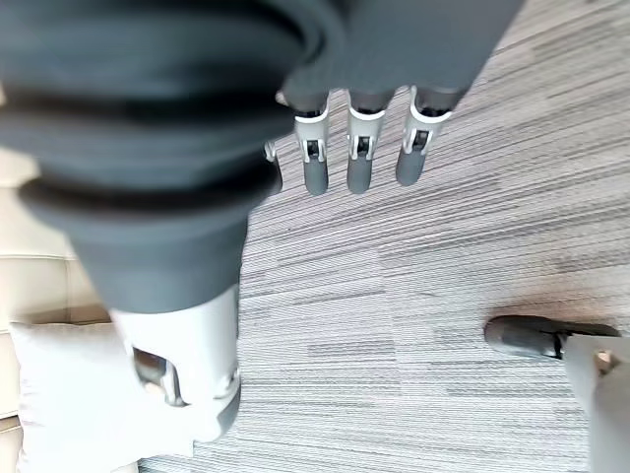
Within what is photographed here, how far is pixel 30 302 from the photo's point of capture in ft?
2.581

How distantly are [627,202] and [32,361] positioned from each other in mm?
1191

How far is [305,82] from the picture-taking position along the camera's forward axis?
0.218ft

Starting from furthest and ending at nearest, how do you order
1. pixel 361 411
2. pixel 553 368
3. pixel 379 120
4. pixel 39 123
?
pixel 361 411, pixel 553 368, pixel 379 120, pixel 39 123

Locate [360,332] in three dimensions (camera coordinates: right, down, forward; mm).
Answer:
(132, 175, 675)

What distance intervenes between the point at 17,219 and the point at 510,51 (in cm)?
117.2

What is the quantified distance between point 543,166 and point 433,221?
0.633 ft

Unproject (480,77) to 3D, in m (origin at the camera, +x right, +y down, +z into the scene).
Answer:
(0.337, -0.325, 0.582)

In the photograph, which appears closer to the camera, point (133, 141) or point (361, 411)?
point (133, 141)

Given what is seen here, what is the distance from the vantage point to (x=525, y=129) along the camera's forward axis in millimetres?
545

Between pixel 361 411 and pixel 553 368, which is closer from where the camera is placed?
pixel 553 368

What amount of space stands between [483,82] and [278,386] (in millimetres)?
783

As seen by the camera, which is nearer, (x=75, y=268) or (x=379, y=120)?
(x=379, y=120)

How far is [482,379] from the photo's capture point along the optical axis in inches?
22.15

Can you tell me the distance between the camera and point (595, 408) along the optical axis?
26.1cm

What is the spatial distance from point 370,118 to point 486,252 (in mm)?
537

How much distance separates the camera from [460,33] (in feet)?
0.198

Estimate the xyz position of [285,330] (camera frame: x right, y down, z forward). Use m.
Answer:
(-0.035, 0.195, 0.766)

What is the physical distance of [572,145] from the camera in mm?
512

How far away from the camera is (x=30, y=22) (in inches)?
1.56

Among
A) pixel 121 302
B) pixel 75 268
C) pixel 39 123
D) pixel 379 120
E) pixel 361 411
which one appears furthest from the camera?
pixel 75 268

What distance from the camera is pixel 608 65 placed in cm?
49.0

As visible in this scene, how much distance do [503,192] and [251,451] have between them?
2.699 feet
